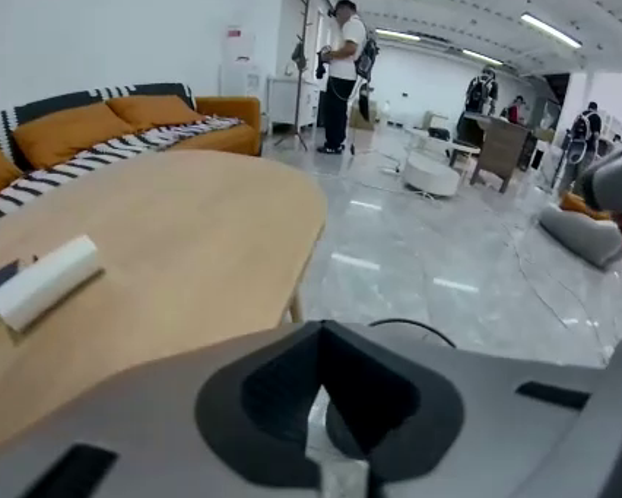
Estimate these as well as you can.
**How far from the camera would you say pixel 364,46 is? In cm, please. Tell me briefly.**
156.9 cm from the camera.

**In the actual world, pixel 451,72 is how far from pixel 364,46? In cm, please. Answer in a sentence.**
The distance is about 429.5 cm.

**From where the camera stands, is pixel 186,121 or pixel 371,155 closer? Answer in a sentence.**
Pixel 186,121 is closest.

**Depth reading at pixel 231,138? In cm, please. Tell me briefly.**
Looks like 114.8 cm.

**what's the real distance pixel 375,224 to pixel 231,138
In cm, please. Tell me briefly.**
Roughly 97.0 cm.

